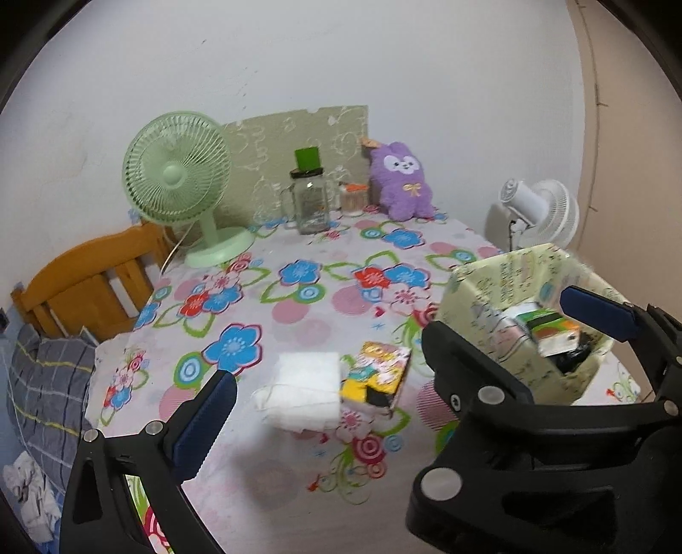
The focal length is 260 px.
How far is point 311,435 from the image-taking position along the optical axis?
0.214 meters

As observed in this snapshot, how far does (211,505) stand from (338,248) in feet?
1.481

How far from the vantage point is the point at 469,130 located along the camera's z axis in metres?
0.612

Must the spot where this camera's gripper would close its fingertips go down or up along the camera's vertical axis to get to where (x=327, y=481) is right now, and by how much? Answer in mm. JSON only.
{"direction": "down", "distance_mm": 117}

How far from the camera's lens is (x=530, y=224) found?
654 millimetres

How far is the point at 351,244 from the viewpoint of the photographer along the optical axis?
0.502 m

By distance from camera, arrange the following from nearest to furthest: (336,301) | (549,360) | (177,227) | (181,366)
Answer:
(549,360) < (181,366) < (336,301) < (177,227)

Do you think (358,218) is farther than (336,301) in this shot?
Yes

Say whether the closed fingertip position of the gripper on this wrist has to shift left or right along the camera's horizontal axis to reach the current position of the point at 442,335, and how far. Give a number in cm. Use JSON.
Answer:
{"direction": "right", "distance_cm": 3.4}

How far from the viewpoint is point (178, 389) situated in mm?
256

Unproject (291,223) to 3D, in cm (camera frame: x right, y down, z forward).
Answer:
(-13.0, -18.7, 62.7)

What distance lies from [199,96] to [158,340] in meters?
0.552

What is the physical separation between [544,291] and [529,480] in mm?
353

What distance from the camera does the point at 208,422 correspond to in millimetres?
81

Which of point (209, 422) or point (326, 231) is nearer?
point (209, 422)

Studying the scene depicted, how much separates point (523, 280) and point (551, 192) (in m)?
0.622

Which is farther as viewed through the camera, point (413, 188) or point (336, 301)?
point (413, 188)

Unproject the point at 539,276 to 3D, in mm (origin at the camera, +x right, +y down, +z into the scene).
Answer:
(265, -29, 283)

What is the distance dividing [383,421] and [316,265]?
0.294m

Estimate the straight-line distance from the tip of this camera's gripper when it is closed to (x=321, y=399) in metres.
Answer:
0.105

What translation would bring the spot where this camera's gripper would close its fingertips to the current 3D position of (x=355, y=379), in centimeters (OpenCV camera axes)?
(1.1, 4.0, 10.2)

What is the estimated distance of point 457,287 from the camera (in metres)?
0.221

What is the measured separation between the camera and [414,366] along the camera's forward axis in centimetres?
26.6

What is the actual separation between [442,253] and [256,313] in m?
0.333

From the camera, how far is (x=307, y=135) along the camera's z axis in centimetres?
55.0

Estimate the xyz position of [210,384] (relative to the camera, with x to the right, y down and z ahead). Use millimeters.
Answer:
(-54, 35, 93)

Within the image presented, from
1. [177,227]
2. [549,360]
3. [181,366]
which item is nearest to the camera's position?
[549,360]
